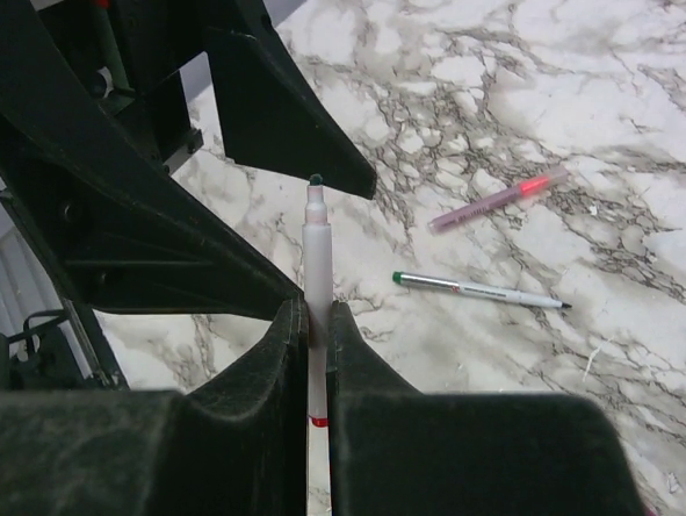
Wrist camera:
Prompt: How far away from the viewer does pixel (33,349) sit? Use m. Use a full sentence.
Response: From the lens, pixel (33,349) is about 0.477 metres away.

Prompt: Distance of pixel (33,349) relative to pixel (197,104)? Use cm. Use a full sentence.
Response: A string stretched from pixel (197,104) to pixel (33,349) would measure 34.5 centimetres.

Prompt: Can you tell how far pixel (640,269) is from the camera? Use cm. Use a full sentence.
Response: From where the picture was taken, pixel (640,269) is about 32.9 centimetres away.

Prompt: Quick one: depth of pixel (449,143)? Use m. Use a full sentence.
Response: Relative to the camera, pixel (449,143) sits at a depth of 0.429 metres.

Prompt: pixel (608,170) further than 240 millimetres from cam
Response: yep

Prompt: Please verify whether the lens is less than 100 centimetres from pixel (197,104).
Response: yep

